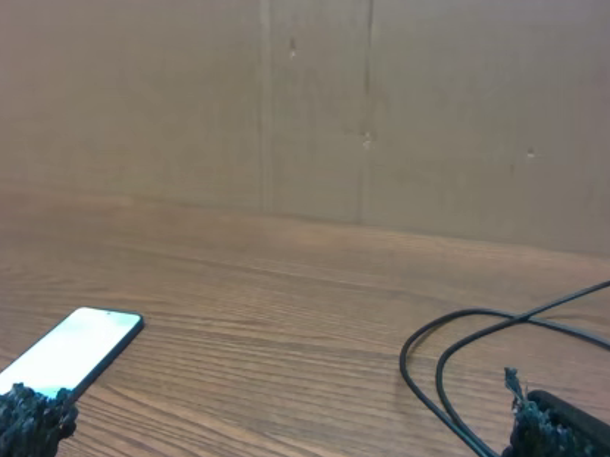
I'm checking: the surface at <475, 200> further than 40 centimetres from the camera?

Yes.

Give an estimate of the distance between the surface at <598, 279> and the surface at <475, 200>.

I'd say 15.8 centimetres.

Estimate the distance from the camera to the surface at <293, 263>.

Close to 55.4 centimetres.

